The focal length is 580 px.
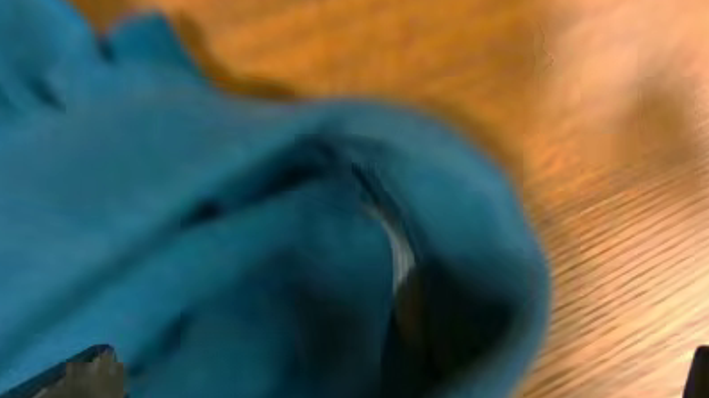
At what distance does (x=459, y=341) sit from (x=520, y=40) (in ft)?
0.34

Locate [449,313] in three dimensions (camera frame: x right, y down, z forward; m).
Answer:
(0.030, 0.036, 0.181)

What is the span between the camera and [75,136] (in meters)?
0.17

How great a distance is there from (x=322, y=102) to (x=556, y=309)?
10.2 centimetres

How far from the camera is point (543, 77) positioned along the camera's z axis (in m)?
0.20

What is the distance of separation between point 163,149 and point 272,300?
5.5 cm

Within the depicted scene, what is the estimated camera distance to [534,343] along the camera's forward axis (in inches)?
6.94

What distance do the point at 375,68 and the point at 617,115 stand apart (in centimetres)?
8.7

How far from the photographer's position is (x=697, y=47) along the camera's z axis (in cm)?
20.2

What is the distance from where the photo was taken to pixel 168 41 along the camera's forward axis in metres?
0.18

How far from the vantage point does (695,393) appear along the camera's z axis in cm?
8.9

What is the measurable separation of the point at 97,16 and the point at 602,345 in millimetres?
194

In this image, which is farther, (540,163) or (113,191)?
(540,163)

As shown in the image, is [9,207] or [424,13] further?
[424,13]

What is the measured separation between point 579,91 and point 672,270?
0.07 m

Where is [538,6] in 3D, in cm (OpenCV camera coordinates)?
(6.6, -6.9, 19.8)

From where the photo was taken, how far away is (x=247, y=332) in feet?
0.59

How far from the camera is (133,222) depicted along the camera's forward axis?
16.9 cm

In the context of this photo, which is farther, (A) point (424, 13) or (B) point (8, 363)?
(A) point (424, 13)

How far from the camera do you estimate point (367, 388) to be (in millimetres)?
180

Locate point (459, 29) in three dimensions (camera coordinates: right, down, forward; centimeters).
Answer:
(3.6, -5.8, 19.4)
